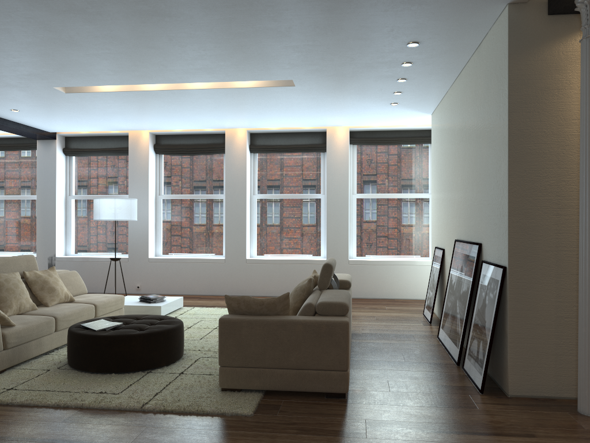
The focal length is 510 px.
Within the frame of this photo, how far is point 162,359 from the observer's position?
456 centimetres

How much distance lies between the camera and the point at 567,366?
3839 mm

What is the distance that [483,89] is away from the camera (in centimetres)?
467

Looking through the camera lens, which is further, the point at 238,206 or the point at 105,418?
the point at 238,206

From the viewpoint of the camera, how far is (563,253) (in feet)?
12.6

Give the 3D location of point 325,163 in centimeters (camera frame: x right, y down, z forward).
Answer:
(56, -106, 939)

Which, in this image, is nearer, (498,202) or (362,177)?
(498,202)

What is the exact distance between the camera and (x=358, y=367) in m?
4.67

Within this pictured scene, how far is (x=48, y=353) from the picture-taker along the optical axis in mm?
5092

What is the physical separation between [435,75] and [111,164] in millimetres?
6632

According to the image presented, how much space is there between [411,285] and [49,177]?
22.9 ft

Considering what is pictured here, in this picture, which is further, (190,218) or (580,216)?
(190,218)

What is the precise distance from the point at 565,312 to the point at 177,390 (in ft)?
9.89

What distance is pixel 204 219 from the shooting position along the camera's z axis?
9670 mm

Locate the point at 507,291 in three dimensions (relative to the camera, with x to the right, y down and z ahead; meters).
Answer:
(1.63, 0.54, 3.91)

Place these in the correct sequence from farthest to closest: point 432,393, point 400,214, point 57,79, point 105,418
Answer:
point 400,214 > point 57,79 > point 432,393 > point 105,418

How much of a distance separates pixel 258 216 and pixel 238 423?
636 centimetres

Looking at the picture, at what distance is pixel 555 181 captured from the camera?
3856mm

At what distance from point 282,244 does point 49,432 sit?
21.3ft

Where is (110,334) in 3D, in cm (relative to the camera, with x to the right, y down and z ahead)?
(-160, 97, 442)

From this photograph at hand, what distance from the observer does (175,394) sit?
12.7 feet

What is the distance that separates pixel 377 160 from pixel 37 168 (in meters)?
6.43

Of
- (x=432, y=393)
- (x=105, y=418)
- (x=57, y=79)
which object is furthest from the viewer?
(x=57, y=79)
